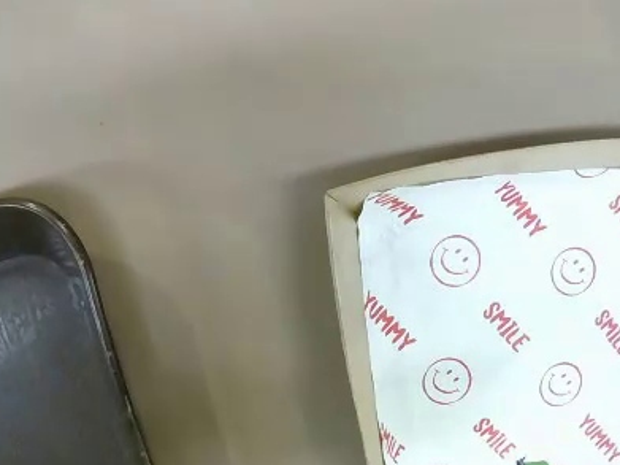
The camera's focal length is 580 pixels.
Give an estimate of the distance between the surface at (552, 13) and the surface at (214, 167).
13.2 cm.
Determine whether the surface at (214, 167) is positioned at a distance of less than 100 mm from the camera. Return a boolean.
False
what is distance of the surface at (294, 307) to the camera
19.7 cm.
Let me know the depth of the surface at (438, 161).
19.2 cm.
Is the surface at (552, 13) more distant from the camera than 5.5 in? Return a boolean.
True
